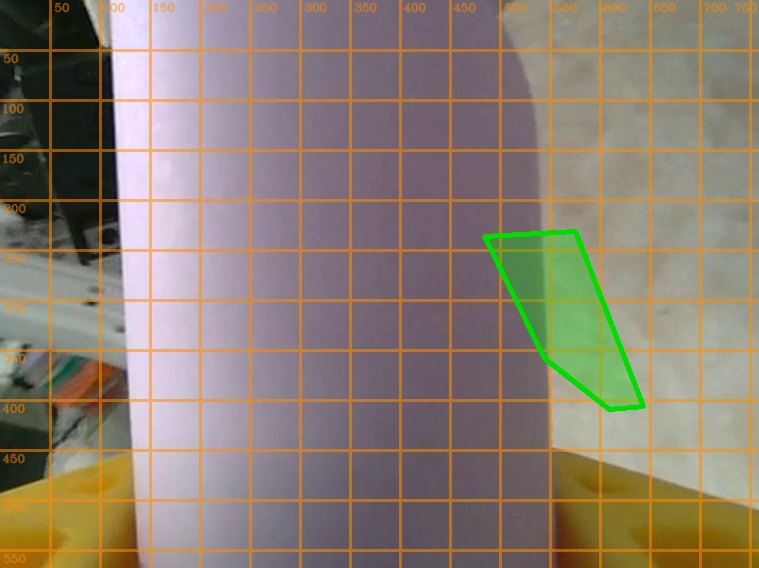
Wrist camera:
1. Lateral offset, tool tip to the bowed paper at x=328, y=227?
0.2 centimetres to the left
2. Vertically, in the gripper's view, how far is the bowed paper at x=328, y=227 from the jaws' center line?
4.5 centimetres up
